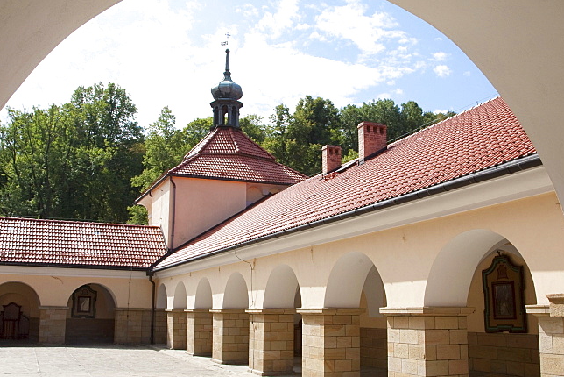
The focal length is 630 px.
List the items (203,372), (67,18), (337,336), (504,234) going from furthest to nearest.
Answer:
(203,372)
(337,336)
(504,234)
(67,18)

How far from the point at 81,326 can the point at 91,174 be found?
1974 centimetres

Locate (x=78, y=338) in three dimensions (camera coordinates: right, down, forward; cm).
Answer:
(-889, 656, 2742)

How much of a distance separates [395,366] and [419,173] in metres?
3.11

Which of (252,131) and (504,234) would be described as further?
(252,131)

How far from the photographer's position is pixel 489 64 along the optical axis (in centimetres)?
336

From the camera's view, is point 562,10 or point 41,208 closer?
point 562,10

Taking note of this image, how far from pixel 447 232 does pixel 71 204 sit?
1568 inches

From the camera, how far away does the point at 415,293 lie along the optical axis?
30.8 feet

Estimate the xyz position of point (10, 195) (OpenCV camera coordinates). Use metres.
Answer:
(-18.80, 0.53, 43.69)

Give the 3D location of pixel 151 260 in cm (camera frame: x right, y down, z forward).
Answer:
(-544, 301, 2623)

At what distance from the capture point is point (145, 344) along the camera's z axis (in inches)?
952

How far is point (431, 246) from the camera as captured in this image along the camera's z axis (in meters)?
9.15

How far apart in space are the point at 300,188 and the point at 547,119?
1727 cm

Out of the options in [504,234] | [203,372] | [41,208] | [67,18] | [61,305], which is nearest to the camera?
[67,18]

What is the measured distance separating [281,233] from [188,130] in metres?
35.9

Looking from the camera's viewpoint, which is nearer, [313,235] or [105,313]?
[313,235]

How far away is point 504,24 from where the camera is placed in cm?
310

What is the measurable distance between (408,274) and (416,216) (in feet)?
3.19

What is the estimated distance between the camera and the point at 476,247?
9.14 m

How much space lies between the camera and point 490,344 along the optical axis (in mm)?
12930

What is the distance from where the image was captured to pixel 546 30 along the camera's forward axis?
9.69 feet

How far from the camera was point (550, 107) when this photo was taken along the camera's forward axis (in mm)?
3185
